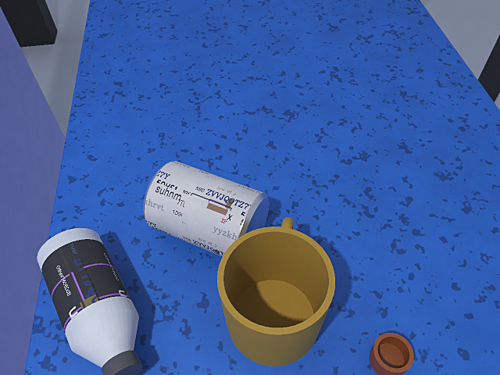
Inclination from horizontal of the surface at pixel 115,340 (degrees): 36°
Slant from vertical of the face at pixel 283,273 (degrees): 2°
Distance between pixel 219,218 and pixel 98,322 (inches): 5.3 in
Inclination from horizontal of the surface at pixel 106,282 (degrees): 39°
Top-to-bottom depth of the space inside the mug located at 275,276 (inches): 3.4 in
